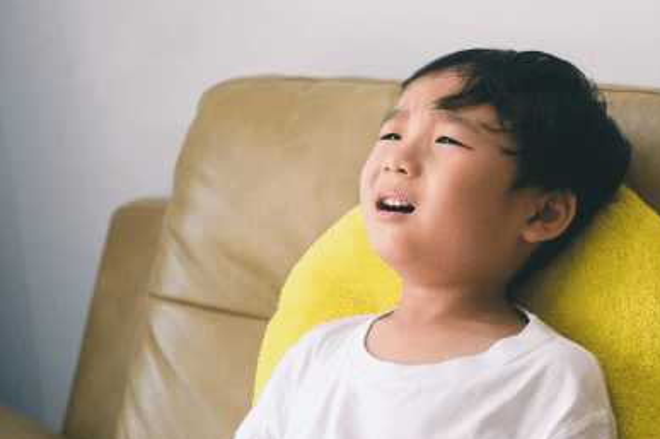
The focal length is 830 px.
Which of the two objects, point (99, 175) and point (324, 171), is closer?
point (324, 171)

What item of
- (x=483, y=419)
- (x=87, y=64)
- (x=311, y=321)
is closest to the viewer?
(x=483, y=419)

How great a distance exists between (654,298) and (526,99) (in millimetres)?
242

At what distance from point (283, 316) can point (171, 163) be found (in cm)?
81

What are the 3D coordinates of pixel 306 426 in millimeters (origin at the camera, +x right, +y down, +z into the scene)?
(-25, 218, 874)

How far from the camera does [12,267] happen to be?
2143 mm

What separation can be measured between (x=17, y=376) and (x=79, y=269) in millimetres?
376

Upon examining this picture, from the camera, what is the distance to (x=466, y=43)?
4.44 ft

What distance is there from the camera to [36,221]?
2079mm

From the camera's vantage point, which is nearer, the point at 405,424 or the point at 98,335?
the point at 405,424

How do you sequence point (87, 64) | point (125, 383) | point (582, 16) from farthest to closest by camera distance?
1. point (87, 64)
2. point (125, 383)
3. point (582, 16)

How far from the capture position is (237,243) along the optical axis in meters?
1.30

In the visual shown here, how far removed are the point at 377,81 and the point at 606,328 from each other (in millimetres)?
569

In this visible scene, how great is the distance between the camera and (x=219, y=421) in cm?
125

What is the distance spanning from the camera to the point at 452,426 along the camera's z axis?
0.77 metres

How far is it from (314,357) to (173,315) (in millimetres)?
469

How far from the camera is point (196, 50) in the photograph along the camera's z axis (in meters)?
1.73

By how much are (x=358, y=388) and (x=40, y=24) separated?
1479 mm

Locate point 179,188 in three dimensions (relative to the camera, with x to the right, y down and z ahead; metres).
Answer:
(-0.25, -0.05, 1.41)

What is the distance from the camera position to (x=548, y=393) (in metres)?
0.76

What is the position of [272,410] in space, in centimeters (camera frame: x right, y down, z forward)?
(-7, 22, 95)

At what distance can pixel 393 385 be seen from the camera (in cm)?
82

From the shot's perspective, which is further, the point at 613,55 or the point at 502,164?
the point at 613,55
